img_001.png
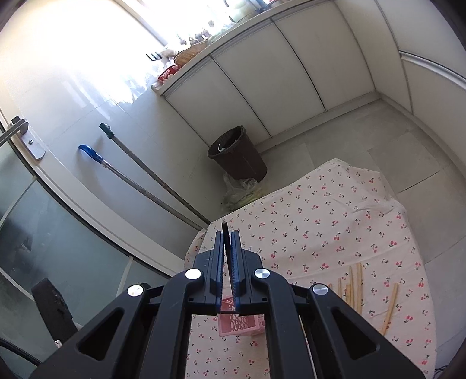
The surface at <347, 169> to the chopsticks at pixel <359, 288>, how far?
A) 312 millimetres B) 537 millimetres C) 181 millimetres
A
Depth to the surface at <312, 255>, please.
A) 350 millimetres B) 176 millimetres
A
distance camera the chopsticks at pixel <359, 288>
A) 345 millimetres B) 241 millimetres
B
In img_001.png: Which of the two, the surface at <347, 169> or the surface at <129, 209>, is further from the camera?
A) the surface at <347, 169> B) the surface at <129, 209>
B
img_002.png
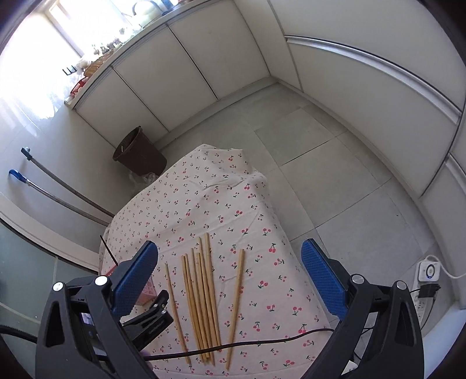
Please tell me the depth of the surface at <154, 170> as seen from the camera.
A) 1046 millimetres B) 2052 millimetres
A
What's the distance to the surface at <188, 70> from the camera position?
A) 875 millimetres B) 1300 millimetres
A
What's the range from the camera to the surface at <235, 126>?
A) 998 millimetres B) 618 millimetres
A
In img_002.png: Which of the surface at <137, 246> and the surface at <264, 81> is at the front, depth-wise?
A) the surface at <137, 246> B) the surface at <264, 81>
A
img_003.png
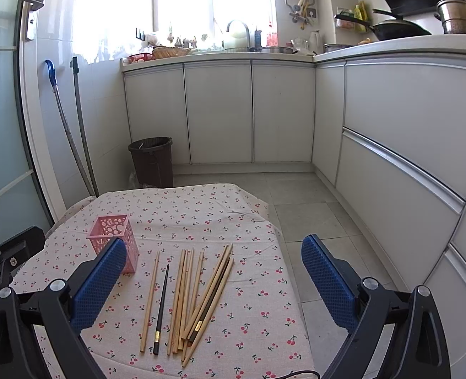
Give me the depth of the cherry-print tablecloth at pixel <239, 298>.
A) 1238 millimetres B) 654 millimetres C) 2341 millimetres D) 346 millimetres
D
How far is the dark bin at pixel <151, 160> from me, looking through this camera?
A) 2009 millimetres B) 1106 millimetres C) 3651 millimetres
B
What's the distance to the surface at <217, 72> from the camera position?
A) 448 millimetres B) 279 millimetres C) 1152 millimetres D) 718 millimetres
C
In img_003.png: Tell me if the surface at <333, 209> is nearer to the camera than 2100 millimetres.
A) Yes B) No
A
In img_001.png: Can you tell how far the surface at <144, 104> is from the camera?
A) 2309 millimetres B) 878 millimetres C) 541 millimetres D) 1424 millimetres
B
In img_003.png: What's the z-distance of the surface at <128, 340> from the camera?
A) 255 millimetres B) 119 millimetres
A
